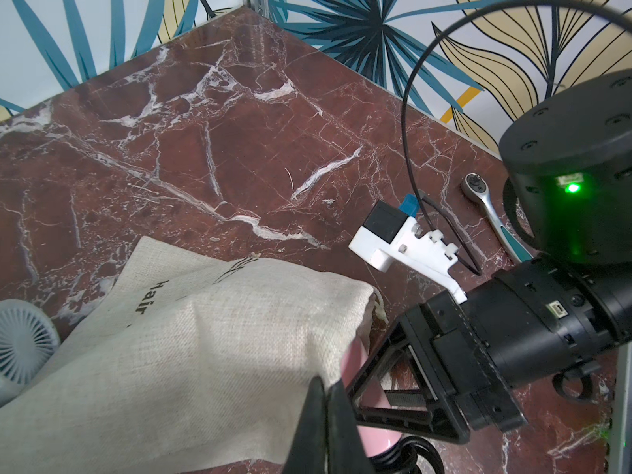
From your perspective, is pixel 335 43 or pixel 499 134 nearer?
pixel 499 134

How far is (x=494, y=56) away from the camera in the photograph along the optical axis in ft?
1.197

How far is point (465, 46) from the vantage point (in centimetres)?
37.7

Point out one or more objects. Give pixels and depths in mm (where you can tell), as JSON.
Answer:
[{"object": "beige bag", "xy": [193, 360]}, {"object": "ratchet wrench", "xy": [484, 205], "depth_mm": 331}]

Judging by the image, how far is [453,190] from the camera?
0.348 m

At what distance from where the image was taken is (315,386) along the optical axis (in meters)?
0.086

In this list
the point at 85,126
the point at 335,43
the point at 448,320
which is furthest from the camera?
the point at 335,43

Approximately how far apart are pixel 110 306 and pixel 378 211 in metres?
0.248

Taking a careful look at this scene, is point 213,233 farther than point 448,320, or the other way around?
point 213,233

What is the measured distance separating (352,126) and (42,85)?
1.372 feet

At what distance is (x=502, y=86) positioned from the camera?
15.04 inches

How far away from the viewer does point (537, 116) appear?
124 millimetres

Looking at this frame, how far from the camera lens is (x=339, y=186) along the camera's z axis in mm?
335

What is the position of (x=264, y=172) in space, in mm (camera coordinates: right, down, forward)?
(-64, -74, 333)

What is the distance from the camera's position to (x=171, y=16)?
1.458 feet

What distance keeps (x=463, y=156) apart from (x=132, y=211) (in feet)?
1.408

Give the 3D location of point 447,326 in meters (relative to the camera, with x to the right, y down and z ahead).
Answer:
(0.071, 0.045, 0.140)

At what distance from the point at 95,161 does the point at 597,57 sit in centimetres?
60.4
